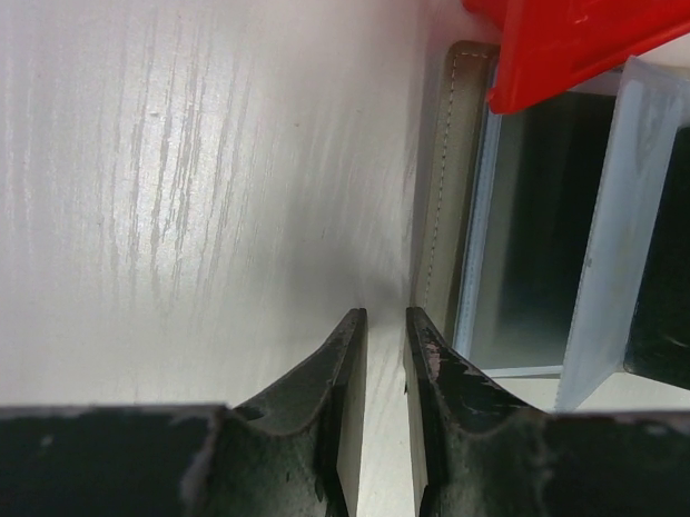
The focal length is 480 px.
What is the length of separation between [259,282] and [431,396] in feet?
0.258

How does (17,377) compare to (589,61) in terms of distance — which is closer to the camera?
(589,61)

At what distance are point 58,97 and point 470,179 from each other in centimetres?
11.2

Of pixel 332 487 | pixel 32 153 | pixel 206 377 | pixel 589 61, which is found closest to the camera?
pixel 332 487

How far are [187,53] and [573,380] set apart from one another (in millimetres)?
133

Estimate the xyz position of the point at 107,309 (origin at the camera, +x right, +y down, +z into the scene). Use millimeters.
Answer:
(-68, 15, 144)

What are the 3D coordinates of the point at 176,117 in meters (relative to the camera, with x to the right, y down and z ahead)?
(-0.044, -0.037, 0.131)

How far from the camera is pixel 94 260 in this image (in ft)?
0.459

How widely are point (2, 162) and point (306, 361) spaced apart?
9.6 centimetres

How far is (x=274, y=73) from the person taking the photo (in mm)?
129

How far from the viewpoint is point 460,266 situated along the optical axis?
14.9 cm

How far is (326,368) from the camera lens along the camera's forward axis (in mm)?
96

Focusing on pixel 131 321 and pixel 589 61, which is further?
pixel 131 321

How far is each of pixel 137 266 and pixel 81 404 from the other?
0.048 meters

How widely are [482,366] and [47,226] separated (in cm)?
13.6

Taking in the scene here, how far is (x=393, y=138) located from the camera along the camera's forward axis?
137 mm

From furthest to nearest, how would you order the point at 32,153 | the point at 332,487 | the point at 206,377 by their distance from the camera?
the point at 206,377 > the point at 32,153 > the point at 332,487

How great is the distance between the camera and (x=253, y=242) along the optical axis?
0.142m

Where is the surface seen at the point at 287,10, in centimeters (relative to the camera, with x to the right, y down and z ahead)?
(-1.5, -6.4, 12.5)

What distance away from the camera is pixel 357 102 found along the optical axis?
0.133m

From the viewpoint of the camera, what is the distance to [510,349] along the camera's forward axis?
0.519ft

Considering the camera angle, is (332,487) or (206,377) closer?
(332,487)

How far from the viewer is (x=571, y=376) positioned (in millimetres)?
123
